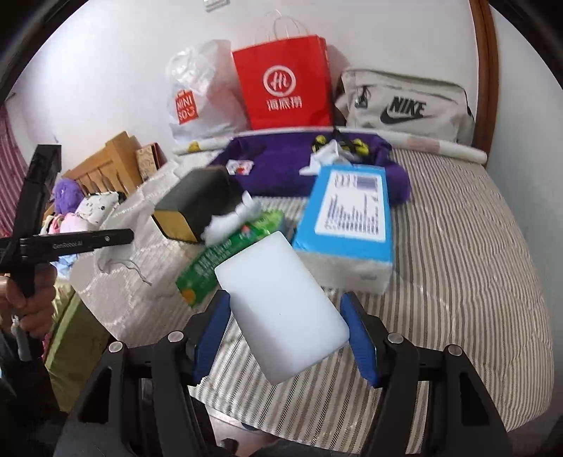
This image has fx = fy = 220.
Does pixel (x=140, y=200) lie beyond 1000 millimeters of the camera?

No

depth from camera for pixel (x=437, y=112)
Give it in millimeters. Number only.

347

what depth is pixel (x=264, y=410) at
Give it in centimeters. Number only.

14.3

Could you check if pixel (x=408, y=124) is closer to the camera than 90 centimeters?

Yes

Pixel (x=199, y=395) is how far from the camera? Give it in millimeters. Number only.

154

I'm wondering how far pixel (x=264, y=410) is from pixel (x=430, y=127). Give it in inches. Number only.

23.0

